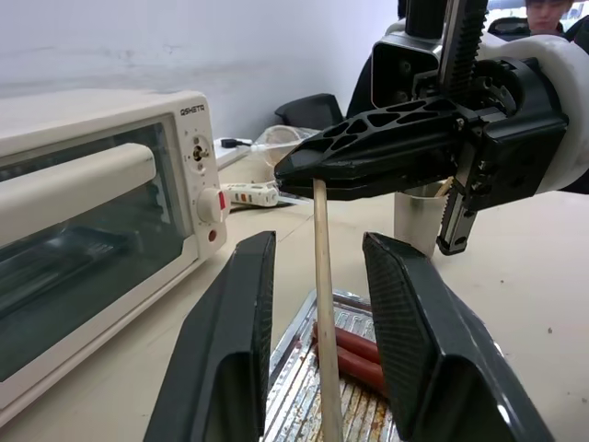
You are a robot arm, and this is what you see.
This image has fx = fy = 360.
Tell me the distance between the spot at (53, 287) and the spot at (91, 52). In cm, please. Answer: 47.3 centimeters
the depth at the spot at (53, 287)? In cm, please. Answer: 24.5 centimeters
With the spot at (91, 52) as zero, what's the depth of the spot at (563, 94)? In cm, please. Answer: -44.2 centimeters
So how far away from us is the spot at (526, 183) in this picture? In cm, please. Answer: 13.3 centimeters
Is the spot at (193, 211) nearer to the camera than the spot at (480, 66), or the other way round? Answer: the spot at (480, 66)
